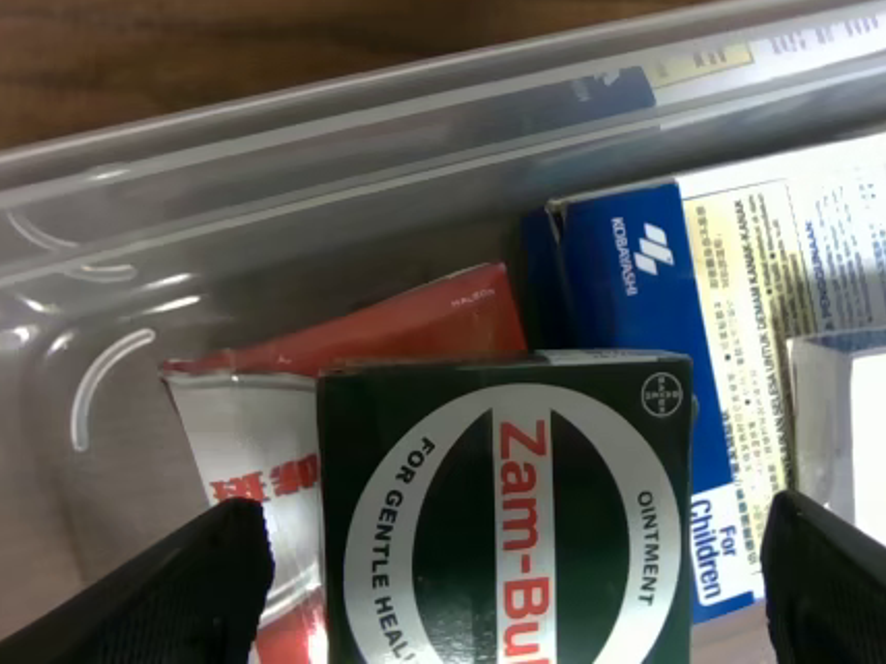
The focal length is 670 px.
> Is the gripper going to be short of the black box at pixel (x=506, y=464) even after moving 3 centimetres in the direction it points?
Nope.
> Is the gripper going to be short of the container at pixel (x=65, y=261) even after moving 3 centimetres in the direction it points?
Yep.
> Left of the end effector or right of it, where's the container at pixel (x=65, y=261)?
Left.
